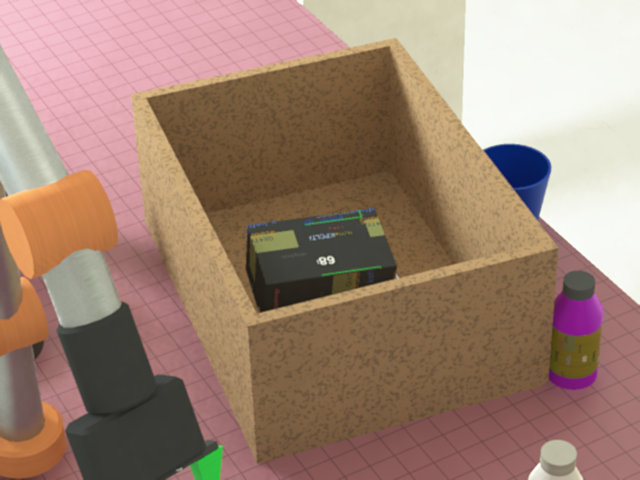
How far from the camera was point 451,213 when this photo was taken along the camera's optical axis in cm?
178.4

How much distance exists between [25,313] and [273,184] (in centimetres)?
47.9

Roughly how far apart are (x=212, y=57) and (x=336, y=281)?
637 millimetres

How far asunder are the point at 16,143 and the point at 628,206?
212.6 centimetres

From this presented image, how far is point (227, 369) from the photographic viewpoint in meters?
1.625

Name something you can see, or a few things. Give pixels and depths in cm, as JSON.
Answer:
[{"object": "bottle", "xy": [576, 333], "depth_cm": 161.6}]

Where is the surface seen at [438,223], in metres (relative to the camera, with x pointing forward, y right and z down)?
(1.832, 0.127, -0.018)

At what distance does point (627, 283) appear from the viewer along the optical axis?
3004 mm

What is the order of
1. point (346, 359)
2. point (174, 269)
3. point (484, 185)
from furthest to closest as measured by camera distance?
point (174, 269) > point (484, 185) > point (346, 359)

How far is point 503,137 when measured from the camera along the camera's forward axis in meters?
3.371

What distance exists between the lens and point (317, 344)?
153.0 cm

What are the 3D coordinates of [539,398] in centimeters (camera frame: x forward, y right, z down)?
(165.2, 21.3, 15.4)

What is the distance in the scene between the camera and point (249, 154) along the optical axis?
6.135ft

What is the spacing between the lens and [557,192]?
322.2 cm

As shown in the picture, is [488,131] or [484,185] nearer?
[484,185]

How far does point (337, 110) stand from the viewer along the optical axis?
1876 millimetres

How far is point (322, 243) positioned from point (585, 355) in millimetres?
275

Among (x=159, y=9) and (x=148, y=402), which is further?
(x=159, y=9)
